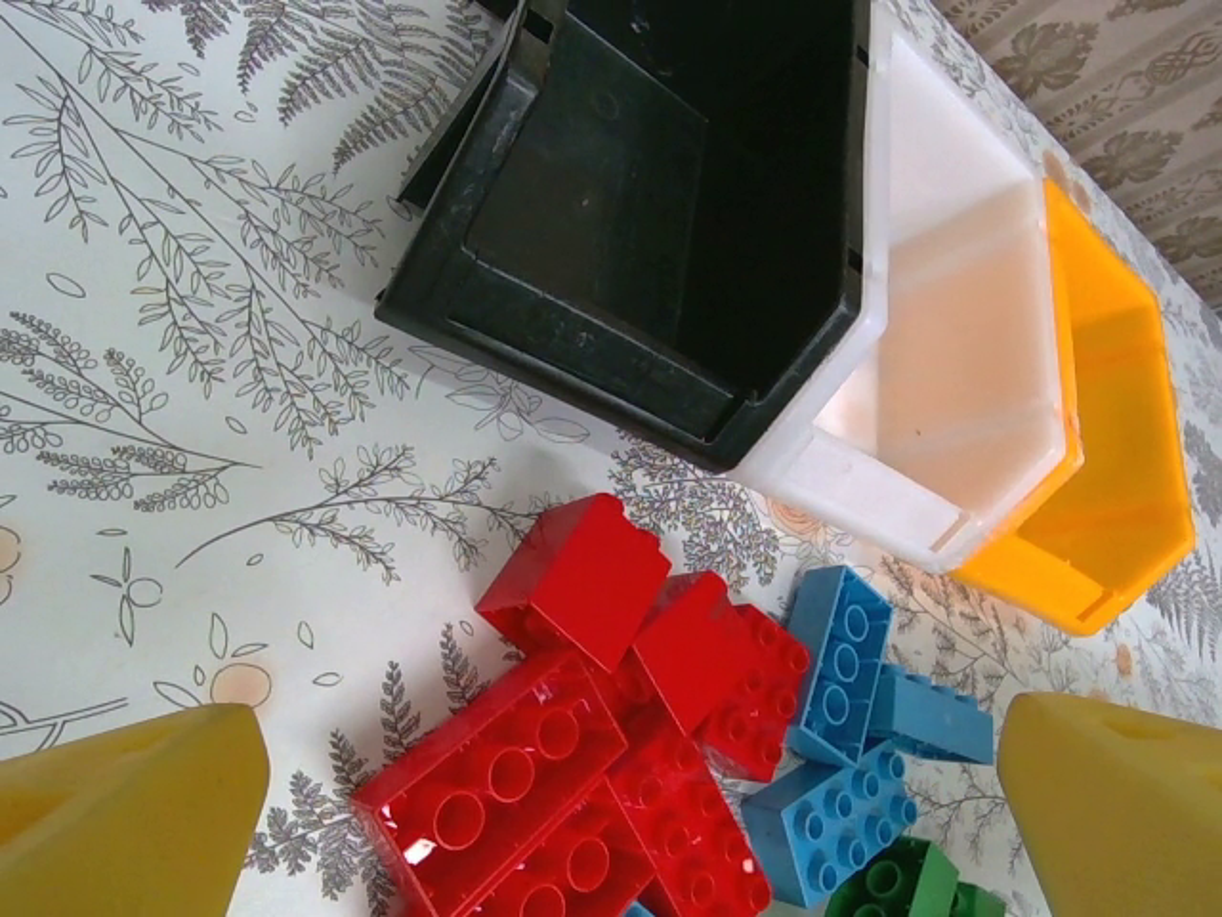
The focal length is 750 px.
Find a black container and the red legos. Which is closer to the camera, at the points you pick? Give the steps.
Black container: at (650, 230), depth ~ 28.5 cm
Red legos: at (556, 767), depth ~ 19.2 cm
Depths: 19.2 < 28.5
Closer: red legos
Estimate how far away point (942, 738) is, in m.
0.270
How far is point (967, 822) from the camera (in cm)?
31.8
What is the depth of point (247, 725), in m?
0.091
